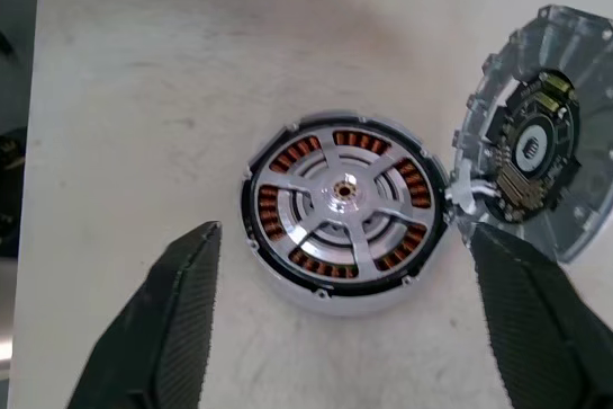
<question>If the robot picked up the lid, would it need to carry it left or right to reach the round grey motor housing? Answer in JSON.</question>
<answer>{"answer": "left"}</answer>
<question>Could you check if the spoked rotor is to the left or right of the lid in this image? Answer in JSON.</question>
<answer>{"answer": "left"}</answer>
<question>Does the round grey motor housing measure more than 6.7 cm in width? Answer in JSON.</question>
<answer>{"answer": true}</answer>
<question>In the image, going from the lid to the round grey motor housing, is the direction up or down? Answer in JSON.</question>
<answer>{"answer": "down"}</answer>
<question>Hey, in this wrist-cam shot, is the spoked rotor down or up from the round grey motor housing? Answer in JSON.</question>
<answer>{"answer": "up"}</answer>
